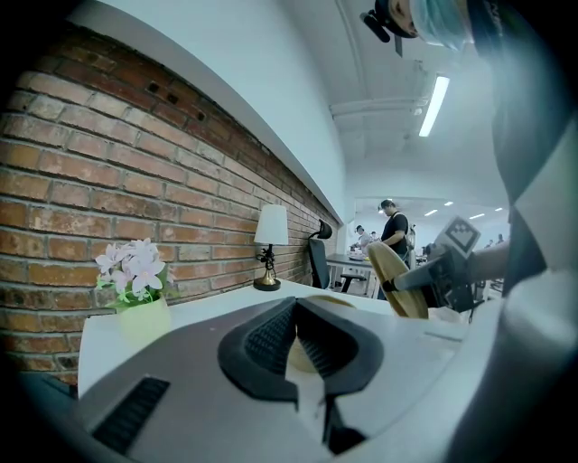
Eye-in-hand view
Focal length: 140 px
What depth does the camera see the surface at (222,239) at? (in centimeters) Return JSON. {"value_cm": 49.8}
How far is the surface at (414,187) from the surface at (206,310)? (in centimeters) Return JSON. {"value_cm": 378.5}
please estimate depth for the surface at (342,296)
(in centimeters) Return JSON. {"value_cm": 57.0}
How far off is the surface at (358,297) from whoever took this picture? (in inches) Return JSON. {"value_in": 21.8}
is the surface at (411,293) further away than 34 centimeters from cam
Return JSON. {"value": false}
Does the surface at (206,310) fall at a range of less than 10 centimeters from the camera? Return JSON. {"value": false}
